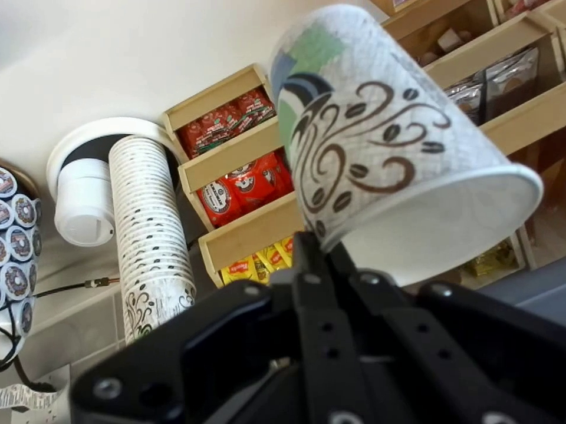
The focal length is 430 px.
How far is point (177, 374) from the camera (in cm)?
9.0
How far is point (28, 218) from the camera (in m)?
0.632
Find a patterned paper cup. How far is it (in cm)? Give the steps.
Pixel: (374, 136)
Endpoints: (308, 229), (441, 90)
Apparent size = sqrt((441 - 308)**2 + (229 - 90)**2) = 192 px
True size ~ 6.6 cm
Distance from the camera = focal length * true size / apparent size = 430 * 6.6 / 192 = 14.8 cm
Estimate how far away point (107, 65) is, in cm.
59.3
